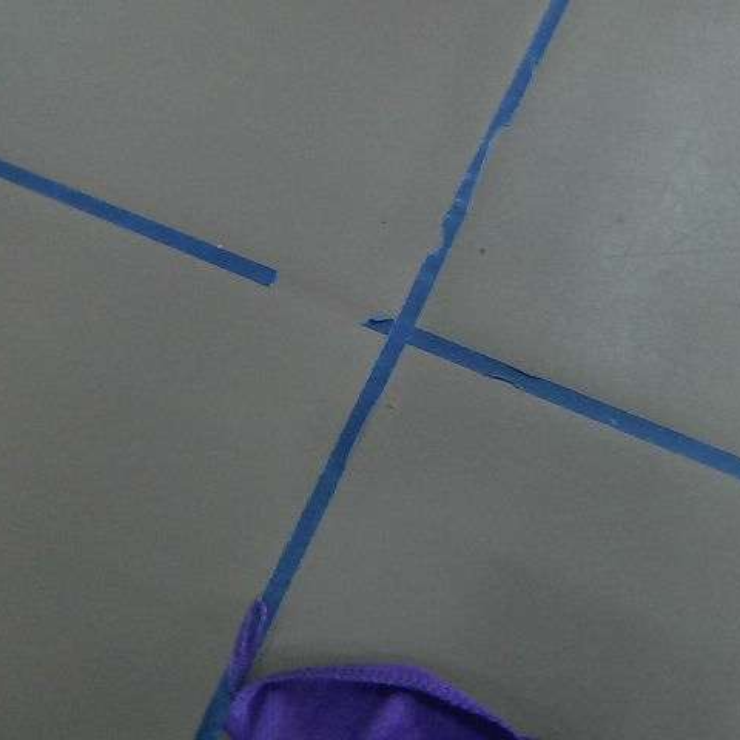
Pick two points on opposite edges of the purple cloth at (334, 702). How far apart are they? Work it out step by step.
True size ≈ 10.3 cm
Endpoints: (235, 702), (474, 702)
Size in pixels = 474 − 235 = 239 px
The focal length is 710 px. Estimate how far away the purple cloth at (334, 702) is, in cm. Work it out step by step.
Depth = focal length × true size ÷ size in pixels = 710 × 10.3 ÷ 239 = 30.6 cm
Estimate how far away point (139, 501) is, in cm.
34.4
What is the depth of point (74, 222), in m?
0.389
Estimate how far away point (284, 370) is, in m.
0.360
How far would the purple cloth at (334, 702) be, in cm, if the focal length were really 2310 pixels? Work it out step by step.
Depth = focal length × true size ÷ size in pixels = 2310 × 10.3 ÷ 239 = 99.6 cm
